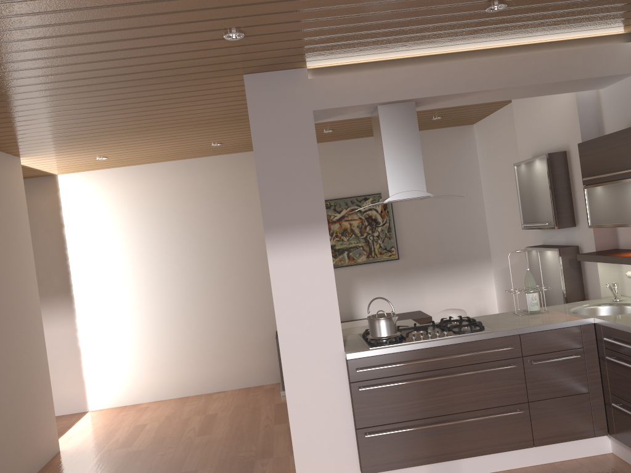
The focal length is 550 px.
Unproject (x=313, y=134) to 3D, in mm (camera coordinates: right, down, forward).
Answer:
(-14, -638, 3421)

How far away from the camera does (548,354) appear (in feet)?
11.3

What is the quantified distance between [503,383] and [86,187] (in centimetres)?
491

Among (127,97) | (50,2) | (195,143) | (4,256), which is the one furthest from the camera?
(195,143)

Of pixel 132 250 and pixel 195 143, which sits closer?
pixel 195 143

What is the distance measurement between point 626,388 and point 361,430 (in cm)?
158

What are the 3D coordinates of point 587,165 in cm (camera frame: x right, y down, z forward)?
(186, -49, 373)

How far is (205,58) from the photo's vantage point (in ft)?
9.89

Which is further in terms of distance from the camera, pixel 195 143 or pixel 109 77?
pixel 195 143

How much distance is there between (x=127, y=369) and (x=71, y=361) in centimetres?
63

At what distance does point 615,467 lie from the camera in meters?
3.35

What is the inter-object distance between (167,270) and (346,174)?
234 centimetres

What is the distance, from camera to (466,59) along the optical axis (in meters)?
3.52

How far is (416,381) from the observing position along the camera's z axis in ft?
11.0

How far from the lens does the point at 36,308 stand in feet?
16.1

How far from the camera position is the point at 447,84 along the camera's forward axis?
348 centimetres

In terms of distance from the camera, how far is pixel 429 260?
6454 millimetres

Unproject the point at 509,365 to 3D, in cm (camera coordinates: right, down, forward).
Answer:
(121, 80, 339)

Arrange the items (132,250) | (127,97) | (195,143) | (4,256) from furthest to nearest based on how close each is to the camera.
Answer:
1. (132,250)
2. (195,143)
3. (4,256)
4. (127,97)

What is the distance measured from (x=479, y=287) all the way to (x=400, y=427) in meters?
3.47

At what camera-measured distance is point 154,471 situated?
4.23 metres

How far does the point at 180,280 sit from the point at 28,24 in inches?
166

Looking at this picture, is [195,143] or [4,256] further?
[195,143]
